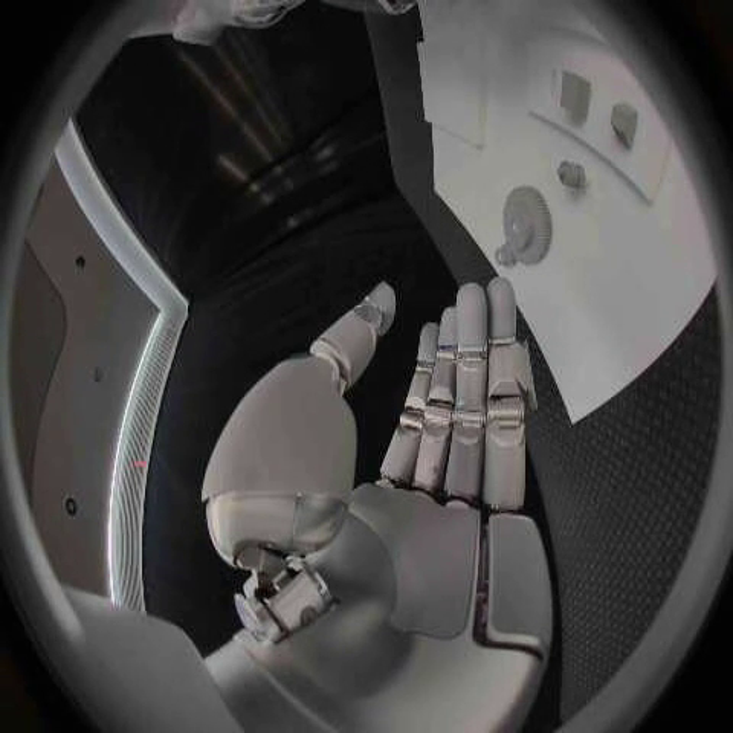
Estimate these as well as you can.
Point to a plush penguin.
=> Plush penguin not visible.
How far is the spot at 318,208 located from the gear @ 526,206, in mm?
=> Around 1311mm.
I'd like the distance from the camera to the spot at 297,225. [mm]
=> Around 1203mm.
